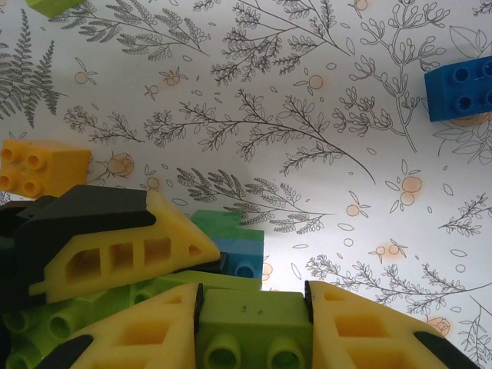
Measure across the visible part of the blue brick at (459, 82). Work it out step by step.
Physical size ~ 3.1 cm
Opposite edges: (455, 63), (466, 116)
Size in the image = sqrt((466 - 455)**2 + (116 - 63)**2) = 54 px
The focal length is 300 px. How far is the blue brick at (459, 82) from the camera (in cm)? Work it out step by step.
Distance from the camera = focal length * physical size / size in the image = 300 * 3.1 / 54 = 17.2 cm
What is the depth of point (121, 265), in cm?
10.3
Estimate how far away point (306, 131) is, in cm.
20.1
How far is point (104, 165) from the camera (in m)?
0.213
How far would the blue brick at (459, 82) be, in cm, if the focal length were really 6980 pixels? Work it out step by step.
Distance from the camera = focal length * physical size / size in the image = 6980 * 3.1 / 54 = 400.7 cm
